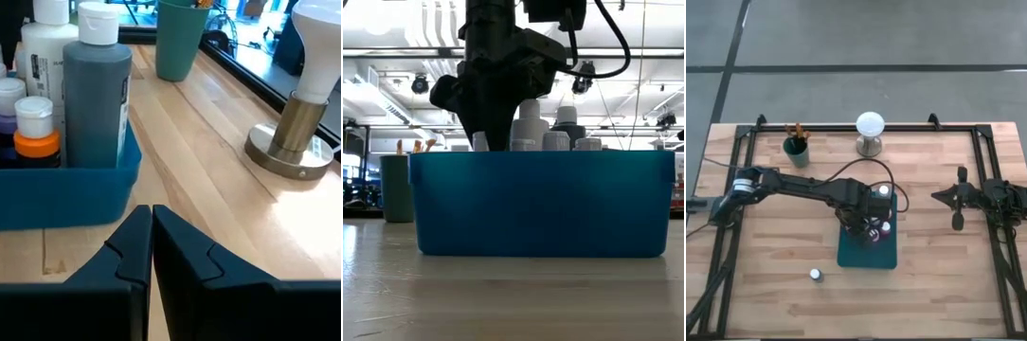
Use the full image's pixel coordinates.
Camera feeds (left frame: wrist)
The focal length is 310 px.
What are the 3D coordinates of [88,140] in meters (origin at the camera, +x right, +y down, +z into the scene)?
(-0.064, -0.023, 0.234)

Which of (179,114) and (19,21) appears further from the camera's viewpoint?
(179,114)

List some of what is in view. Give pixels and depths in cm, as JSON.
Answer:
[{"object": "tall white bottle", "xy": [48, 58], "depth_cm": 22.9}]

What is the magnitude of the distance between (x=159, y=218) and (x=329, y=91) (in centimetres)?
32.0

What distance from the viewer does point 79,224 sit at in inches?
9.93

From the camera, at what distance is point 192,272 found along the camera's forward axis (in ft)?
0.21

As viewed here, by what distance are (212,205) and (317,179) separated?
5.77 inches

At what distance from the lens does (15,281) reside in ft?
0.68

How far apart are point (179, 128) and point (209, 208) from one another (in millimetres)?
154

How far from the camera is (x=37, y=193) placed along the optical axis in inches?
8.48

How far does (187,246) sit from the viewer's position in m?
0.07

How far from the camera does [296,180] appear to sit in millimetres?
370

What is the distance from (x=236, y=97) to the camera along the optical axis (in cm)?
54.1

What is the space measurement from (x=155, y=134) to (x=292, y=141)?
0.16 metres

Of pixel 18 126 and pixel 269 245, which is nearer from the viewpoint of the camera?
pixel 18 126

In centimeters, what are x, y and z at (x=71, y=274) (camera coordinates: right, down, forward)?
(-7.4, 7.7, 22.2)

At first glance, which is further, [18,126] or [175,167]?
[175,167]

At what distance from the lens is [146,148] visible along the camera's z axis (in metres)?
0.37
